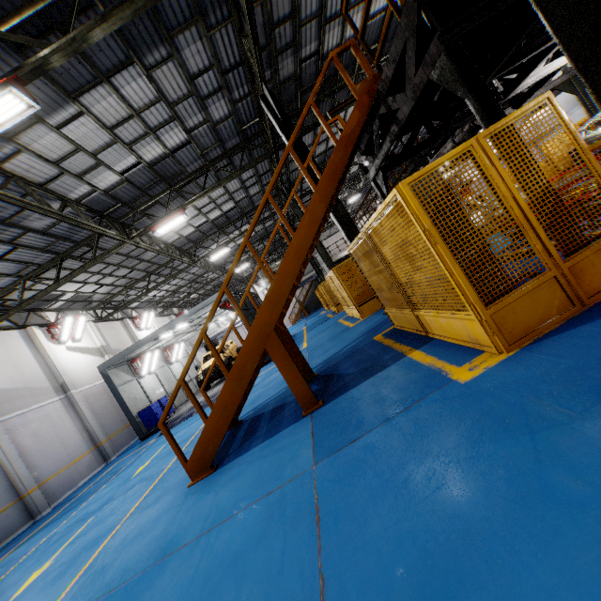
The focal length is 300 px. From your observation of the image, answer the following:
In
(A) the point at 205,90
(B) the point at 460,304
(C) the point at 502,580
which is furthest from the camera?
(A) the point at 205,90

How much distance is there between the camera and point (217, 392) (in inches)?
600

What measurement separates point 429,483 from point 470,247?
2454 millimetres

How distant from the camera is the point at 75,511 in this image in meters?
8.81

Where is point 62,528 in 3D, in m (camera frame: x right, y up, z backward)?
(-6.16, -5.89, -7.78)

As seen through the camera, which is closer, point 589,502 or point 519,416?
point 589,502

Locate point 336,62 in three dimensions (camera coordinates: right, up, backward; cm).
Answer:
(64, 421, -531)

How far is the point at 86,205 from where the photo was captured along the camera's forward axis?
11406mm

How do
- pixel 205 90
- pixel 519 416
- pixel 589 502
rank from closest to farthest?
pixel 589 502, pixel 519 416, pixel 205 90

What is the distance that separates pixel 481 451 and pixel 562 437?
52 cm

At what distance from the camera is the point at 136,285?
71.7ft

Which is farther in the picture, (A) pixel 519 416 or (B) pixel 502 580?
(A) pixel 519 416

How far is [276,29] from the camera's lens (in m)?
9.12

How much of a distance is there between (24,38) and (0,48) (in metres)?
0.96

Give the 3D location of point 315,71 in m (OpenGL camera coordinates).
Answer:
(0.61, 8.98, -11.80)

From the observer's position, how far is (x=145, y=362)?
17.8 meters

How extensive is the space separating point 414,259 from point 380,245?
2.65 feet

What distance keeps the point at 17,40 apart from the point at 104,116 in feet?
9.66

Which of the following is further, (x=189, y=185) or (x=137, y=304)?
(x=137, y=304)

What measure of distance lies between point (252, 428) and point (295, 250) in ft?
12.6

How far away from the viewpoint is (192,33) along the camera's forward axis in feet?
25.7

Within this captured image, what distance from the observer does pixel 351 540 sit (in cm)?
220

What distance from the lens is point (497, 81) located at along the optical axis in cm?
764
